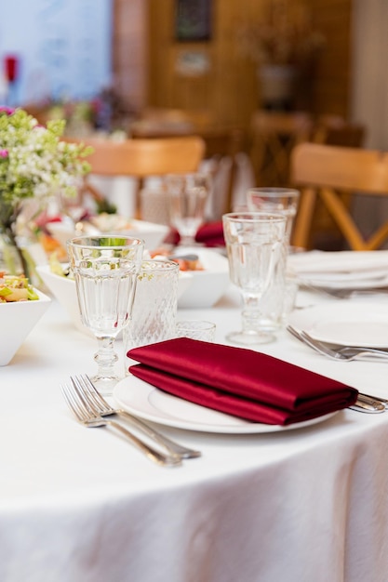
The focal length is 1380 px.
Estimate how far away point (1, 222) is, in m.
1.88
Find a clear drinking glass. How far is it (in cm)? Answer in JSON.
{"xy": [106, 293], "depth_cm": 139.5}
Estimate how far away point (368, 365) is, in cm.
152.1
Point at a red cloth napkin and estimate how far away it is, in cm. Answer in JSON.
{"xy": [239, 380], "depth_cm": 130.7}
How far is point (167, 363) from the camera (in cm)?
136.2
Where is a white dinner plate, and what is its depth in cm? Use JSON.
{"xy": [188, 411], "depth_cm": 131.7}
